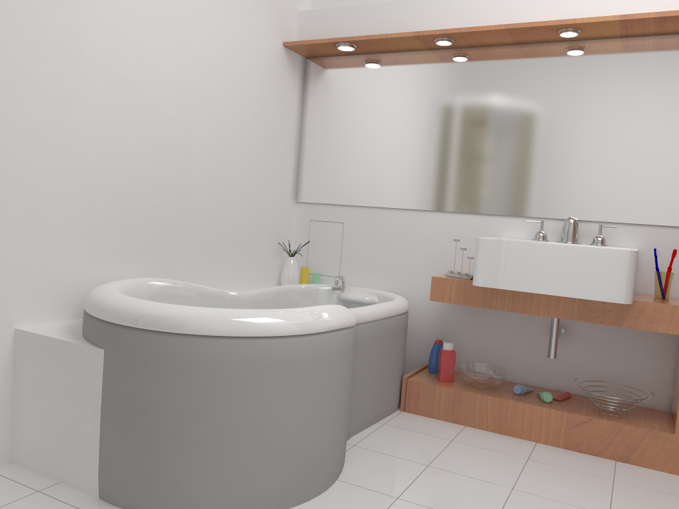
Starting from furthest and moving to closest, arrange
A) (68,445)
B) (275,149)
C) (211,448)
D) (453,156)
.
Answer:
(275,149) → (453,156) → (68,445) → (211,448)

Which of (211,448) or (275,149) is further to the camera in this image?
(275,149)

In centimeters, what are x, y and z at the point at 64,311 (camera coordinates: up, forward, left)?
(-22, 227, 106)

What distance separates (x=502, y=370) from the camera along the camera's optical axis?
302 centimetres

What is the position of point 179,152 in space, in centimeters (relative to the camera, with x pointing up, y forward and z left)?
(47, 273, 74)

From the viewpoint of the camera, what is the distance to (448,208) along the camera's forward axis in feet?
10.6

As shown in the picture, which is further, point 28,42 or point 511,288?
point 511,288

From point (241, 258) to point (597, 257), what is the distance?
180 cm

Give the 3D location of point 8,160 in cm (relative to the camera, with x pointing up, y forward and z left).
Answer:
(32, 201, 113)

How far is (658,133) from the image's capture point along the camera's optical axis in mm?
2764

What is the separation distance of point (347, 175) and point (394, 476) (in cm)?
184

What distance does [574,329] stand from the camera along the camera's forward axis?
2961 millimetres

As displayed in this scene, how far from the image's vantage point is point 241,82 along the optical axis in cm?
309

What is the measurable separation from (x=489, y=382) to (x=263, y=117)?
1858 mm

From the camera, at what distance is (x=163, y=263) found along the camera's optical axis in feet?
8.89

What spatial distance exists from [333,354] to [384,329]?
789mm

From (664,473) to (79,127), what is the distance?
9.03 feet

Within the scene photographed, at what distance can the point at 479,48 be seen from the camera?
10.3ft

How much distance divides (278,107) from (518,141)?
1358 millimetres

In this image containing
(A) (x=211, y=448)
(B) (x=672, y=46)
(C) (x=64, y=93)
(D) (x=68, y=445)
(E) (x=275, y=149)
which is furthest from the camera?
(E) (x=275, y=149)

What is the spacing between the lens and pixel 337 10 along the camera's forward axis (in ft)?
11.1

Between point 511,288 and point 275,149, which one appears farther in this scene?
point 275,149

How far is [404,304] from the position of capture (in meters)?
2.99
